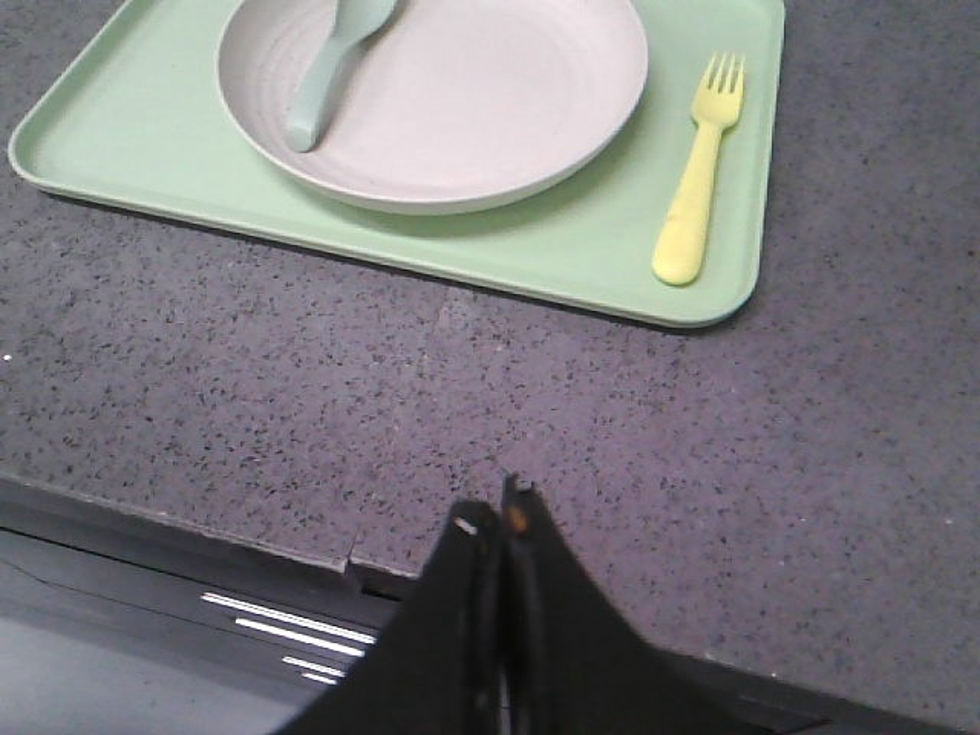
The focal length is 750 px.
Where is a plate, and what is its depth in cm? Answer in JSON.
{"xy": [478, 103], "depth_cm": 41.3}
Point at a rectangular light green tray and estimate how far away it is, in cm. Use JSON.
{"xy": [130, 130], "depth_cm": 40.3}
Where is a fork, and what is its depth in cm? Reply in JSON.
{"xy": [715, 107], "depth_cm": 40.6}
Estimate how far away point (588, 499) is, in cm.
29.7
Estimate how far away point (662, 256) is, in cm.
35.0
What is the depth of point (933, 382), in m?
0.323
